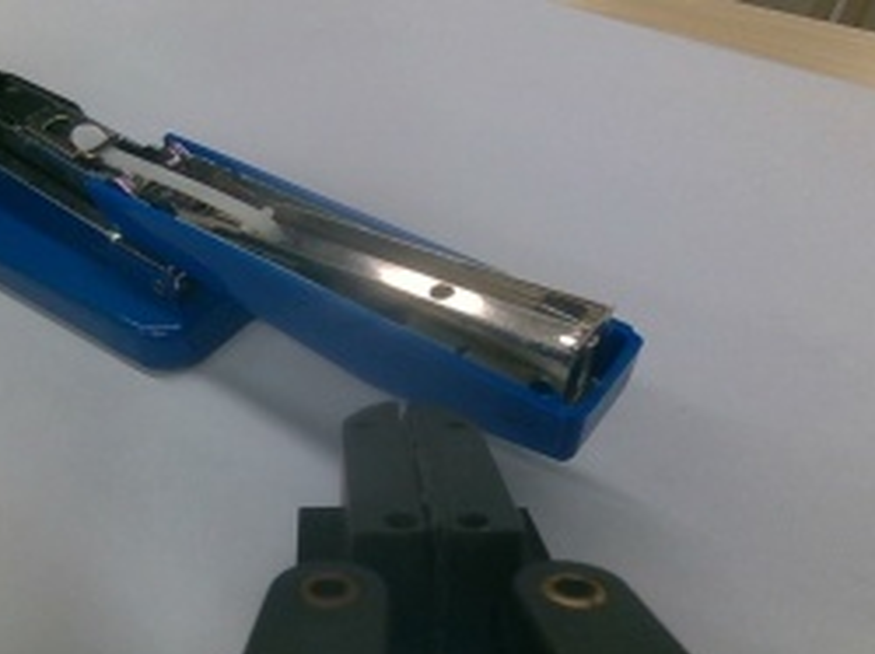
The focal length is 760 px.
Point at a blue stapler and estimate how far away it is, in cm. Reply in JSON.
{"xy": [152, 239], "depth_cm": 15.8}
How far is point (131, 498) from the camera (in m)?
0.15
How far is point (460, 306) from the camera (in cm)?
12.3
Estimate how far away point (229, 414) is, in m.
0.16
